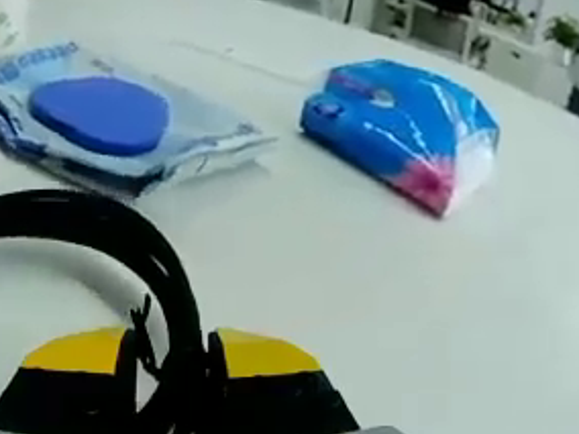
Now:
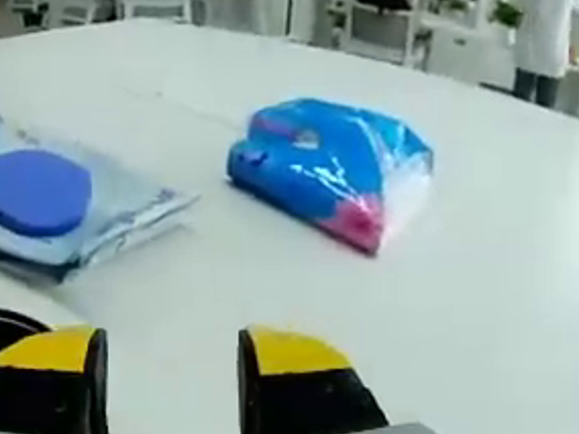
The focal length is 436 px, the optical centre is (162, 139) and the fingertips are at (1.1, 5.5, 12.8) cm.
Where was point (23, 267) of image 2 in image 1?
[97, 180]
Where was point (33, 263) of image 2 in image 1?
[109, 175]
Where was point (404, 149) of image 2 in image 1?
[475, 121]
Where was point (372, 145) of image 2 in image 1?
[446, 111]
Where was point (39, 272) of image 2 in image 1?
[115, 185]
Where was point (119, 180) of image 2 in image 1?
[199, 110]
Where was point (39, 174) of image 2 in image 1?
[114, 98]
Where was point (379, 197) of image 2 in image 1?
[451, 160]
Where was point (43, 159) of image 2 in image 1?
[119, 87]
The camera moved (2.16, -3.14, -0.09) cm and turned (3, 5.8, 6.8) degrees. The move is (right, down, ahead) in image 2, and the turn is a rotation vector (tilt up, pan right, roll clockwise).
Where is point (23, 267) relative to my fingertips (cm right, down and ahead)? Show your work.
In image 1: (97, 180)
Lens distortion: too large to triangulate
Depth ≈ 21.8 cm
Right of the camera ≈ -7.5 cm
Down from the camera ≈ 6.9 cm
Offset = (right, down, depth) − fingertips = (-7.5, 6.9, 21.8) − (1.1, 5.5, 12.8) = (-8.6, 1.4, 9.0) cm
If I closed now, would that point be between the fingertips? no
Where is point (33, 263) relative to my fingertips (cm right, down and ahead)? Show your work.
In image 1: (109, 175)
Lens distortion: too large to triangulate
Depth ≈ 21.3 cm
Right of the camera ≈ -6.7 cm
Down from the camera ≈ 6.5 cm
Offset = (right, down, depth) − fingertips = (-6.7, 6.5, 21.3) − (1.1, 5.5, 12.8) = (-7.8, 1.0, 8.5) cm
If I closed now, would that point be between the fingertips? no
